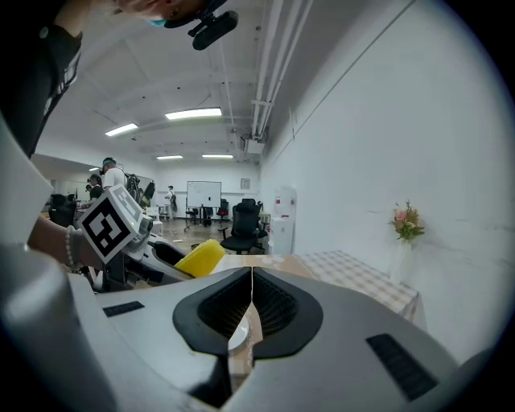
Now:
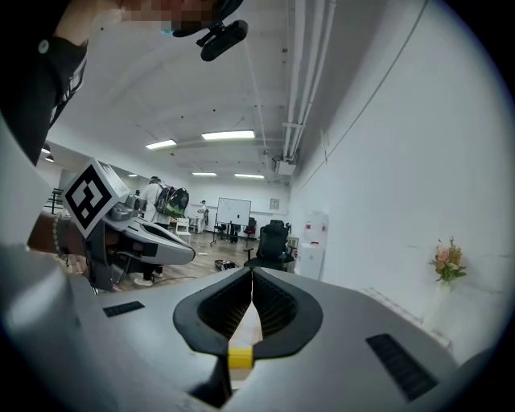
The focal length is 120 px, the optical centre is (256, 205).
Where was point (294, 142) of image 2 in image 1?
[262, 120]
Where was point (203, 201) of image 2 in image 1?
[171, 186]
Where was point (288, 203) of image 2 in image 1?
[258, 181]
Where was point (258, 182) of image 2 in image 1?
[227, 162]
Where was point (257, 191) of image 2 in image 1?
[226, 172]
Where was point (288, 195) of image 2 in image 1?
[258, 174]
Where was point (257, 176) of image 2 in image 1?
[225, 156]
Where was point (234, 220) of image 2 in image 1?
[205, 202]
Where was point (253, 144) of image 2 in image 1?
[220, 122]
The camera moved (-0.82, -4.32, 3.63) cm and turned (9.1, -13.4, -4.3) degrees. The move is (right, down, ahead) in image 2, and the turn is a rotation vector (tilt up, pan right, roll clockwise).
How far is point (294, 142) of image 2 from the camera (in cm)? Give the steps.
Match in image 1: (262, 120)
Lens distortion: too large to triangulate
Depth ~ 226.8 cm
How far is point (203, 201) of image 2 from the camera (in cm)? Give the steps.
Match in image 1: (171, 186)
Lens distortion: too large to triangulate
Depth ~ 485.5 cm
